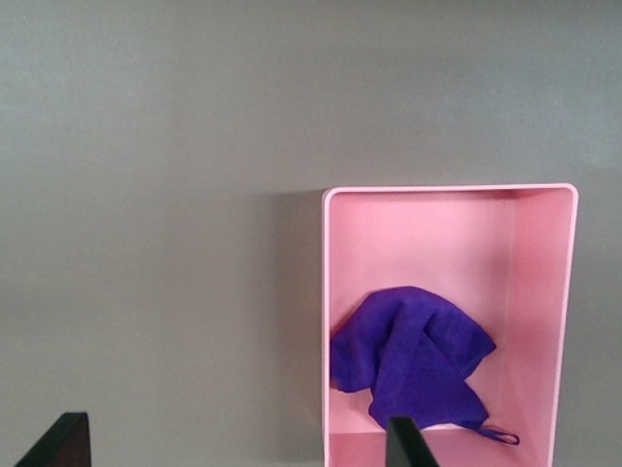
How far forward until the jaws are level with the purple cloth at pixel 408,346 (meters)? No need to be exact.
About 0.39 meters along the axis.
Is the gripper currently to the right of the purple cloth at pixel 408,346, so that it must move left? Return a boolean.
false
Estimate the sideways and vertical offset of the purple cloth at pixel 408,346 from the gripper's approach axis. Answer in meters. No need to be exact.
Shift 0.16 meters to the right and 0.10 meters down.
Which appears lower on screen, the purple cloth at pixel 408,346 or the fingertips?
The fingertips are lower in the image.
